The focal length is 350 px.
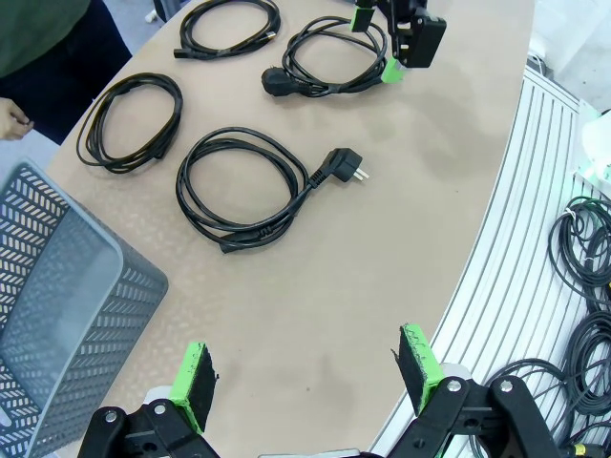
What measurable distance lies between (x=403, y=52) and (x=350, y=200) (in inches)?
7.21

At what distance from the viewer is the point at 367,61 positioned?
465mm

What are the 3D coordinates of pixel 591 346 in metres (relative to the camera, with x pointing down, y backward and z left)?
(0.216, -0.468, -0.547)

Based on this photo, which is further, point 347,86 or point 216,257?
point 347,86

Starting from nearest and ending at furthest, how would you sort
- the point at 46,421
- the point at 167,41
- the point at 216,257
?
1. the point at 46,421
2. the point at 216,257
3. the point at 167,41

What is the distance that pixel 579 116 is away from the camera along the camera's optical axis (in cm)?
59.7

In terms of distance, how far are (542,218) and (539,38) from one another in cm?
66.9

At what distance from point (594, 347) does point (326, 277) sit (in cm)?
56.5

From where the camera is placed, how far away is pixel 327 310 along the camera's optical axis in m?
0.377

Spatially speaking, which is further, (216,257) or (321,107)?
(321,107)

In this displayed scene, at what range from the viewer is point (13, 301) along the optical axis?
1.206 ft

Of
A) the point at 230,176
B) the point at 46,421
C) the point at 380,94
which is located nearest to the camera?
the point at 46,421

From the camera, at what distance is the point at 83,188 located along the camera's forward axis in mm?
422

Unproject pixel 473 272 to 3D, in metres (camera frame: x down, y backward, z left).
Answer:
(0.065, -0.530, -0.282)

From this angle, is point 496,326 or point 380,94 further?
point 496,326

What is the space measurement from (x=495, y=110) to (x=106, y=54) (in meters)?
0.867

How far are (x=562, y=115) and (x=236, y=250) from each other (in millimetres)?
768

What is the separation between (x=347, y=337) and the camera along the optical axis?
369mm

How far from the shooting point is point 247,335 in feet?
1.217

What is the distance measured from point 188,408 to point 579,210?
746 millimetres

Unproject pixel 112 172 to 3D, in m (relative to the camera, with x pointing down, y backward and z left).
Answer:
(-0.084, -0.415, 0.262)

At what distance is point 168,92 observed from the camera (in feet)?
1.502

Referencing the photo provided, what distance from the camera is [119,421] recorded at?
0.080 metres
